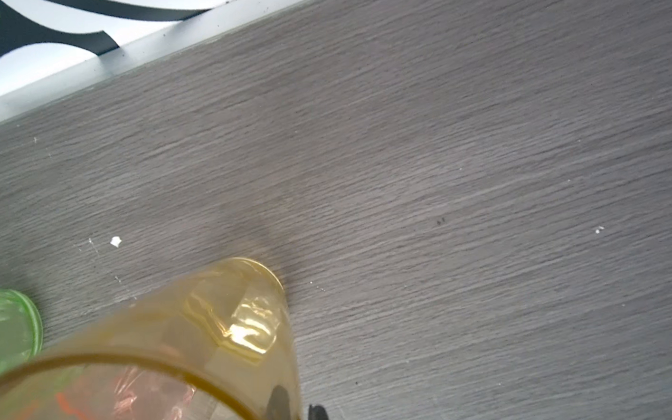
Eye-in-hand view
[request] the depth at the spot at pixel [185, 90]?
(A) 9 inches
(B) 29 inches
(C) 52 inches
(D) 16 inches
[reply] A
[request] Depth of the spot at pixel [244, 244] from the viewer?
(A) 2 inches
(B) 5 inches
(C) 8 inches
(D) 3 inches
[reply] C
[request] Guess how far the spot at pixel [105, 300] is from the lens.
(A) 5 inches
(B) 8 inches
[reply] B
[request] I want to know how far the spot at pixel [242, 40] is from the camera.
(A) 9 inches
(B) 19 inches
(C) 4 inches
(D) 41 inches
[reply] A
[request] From the viewpoint of this shot, is the spot at pixel [451, 416] under 20 inches away?
(A) No
(B) Yes
[reply] B
[request] The spot at pixel [392, 342] is how far from the camera?
(A) 8 inches
(B) 25 inches
(C) 14 inches
[reply] A
